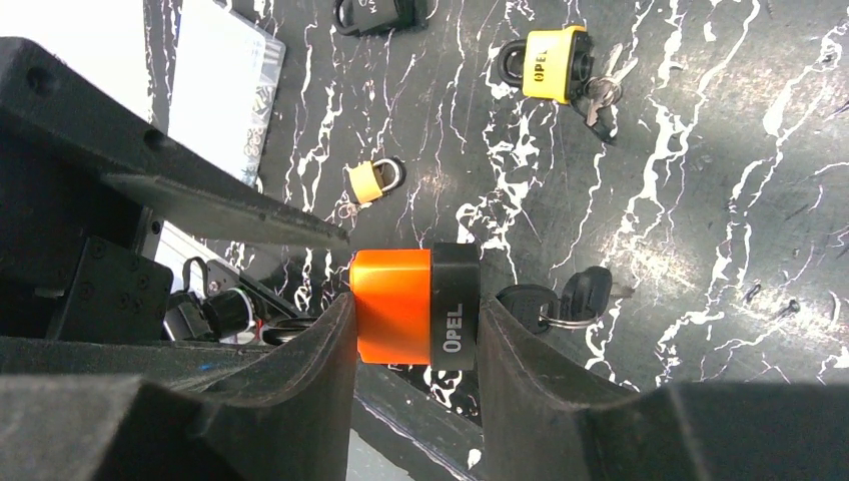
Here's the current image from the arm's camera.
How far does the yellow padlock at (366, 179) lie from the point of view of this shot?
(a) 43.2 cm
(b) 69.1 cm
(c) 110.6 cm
a
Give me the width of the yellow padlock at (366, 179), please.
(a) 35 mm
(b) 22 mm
a
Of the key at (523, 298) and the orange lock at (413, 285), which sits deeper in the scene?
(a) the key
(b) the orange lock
a
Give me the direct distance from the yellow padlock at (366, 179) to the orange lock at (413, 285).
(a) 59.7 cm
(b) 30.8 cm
b
